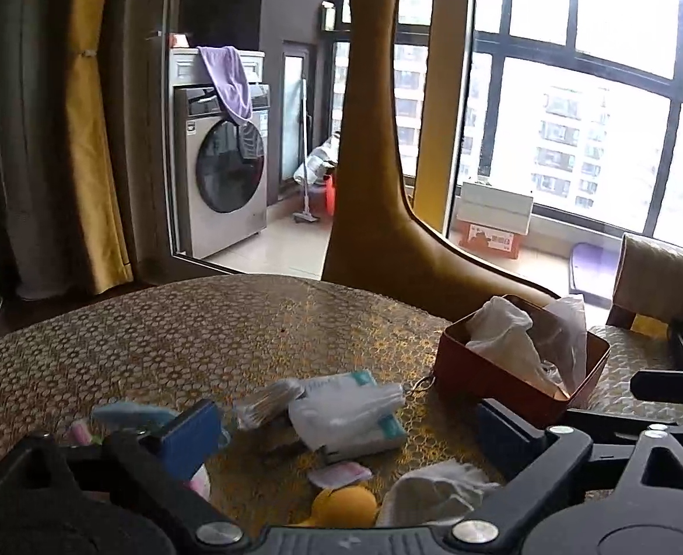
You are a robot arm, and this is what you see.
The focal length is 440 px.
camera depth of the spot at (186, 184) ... 1.78 m.
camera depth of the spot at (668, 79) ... 1.73 m.
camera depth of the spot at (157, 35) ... 1.32 m.
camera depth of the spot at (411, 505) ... 0.34 m.
